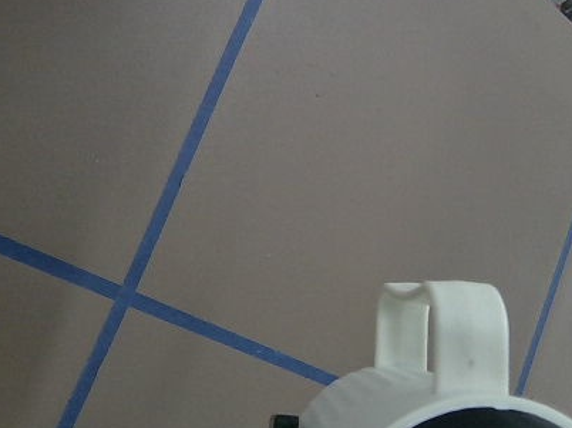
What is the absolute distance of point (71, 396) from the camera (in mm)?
396

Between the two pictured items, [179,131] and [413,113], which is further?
[413,113]

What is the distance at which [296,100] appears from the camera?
18.70 inches

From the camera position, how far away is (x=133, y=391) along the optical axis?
416mm

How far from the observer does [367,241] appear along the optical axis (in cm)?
51.5

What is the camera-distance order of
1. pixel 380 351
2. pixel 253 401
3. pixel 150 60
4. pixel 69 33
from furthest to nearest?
1. pixel 253 401
2. pixel 150 60
3. pixel 69 33
4. pixel 380 351

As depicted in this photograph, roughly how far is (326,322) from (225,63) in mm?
202

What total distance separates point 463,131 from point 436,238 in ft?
0.312

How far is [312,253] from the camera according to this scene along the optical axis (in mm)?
487

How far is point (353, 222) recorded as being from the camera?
507 mm

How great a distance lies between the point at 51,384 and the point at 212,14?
254mm

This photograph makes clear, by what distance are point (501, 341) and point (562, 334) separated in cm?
54.6

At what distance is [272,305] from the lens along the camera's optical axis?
0.470 metres

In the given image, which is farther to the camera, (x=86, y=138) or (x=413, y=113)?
(x=413, y=113)

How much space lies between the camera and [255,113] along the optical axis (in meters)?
0.458

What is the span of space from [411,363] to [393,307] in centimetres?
1.6

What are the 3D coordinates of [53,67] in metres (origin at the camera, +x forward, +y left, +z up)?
(0.384, 0.135, 0.085)

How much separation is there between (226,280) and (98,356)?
9.7 centimetres

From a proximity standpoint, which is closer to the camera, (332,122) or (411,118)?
(332,122)

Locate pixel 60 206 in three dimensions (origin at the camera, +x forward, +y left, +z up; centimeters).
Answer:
(38.9, 13.3, 0.4)

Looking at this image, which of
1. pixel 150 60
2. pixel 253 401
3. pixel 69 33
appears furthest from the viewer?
pixel 253 401

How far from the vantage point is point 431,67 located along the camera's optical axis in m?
0.545

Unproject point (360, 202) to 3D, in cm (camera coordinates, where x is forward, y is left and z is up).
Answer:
(51.0, -5.7, 0.9)
